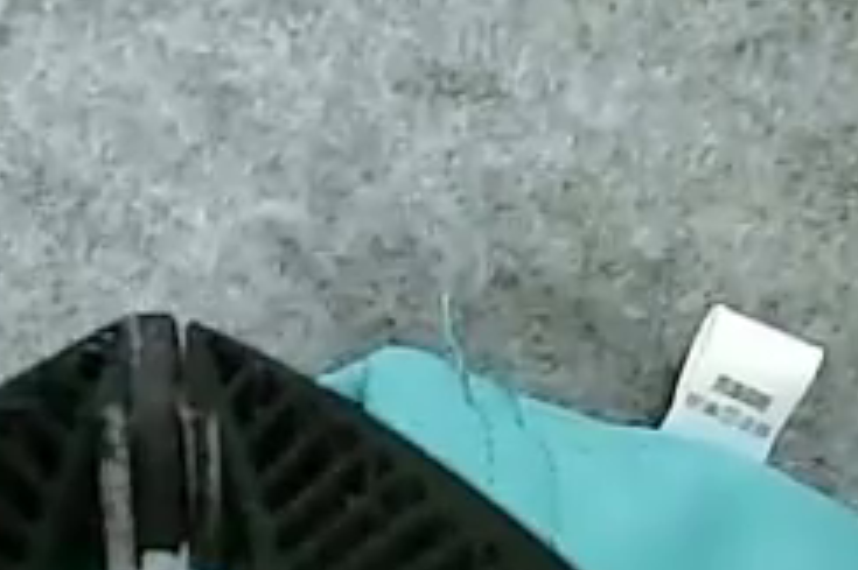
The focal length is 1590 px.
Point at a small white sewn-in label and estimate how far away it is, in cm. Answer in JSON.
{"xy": [740, 379], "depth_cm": 17.1}
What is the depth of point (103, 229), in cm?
16.3
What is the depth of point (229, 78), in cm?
16.4
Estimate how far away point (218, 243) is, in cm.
16.4
